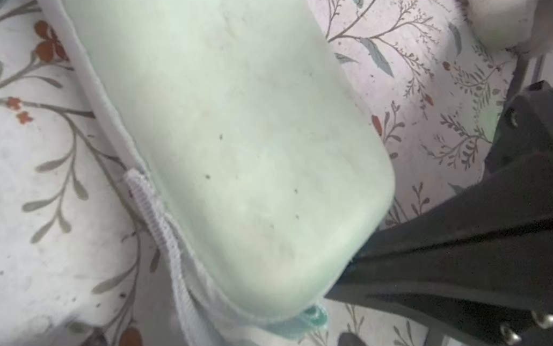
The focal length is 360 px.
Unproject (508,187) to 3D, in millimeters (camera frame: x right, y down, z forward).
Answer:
(71, 4, 123)

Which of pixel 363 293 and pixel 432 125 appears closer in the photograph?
pixel 363 293

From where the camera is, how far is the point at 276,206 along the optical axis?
0.307ft

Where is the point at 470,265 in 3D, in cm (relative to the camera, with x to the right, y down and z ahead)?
(5.7, 2.5, 11.8)

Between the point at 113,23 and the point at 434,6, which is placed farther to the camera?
the point at 434,6

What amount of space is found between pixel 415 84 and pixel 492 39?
0.375ft

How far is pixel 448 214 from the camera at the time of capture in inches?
5.03

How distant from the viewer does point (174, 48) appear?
0.089 meters

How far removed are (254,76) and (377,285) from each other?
7.7 cm

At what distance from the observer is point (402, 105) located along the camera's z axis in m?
0.220

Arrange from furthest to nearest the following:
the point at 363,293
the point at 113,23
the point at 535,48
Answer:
1. the point at 535,48
2. the point at 363,293
3. the point at 113,23

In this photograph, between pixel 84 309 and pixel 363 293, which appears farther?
pixel 363 293

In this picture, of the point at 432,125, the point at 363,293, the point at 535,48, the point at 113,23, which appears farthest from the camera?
the point at 535,48

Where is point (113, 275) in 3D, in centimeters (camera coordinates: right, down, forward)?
(-4.6, 2.7, 9.8)

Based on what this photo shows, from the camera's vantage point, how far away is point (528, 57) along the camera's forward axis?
1.135ft

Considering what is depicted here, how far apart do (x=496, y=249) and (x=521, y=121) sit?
0.052m

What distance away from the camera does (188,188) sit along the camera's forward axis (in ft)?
0.280

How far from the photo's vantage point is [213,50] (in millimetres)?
96

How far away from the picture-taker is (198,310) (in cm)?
9.0

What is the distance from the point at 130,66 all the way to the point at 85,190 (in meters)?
0.038

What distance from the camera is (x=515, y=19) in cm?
28.7

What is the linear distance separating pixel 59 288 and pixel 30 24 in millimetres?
74

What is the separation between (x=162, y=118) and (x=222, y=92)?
0.018 meters
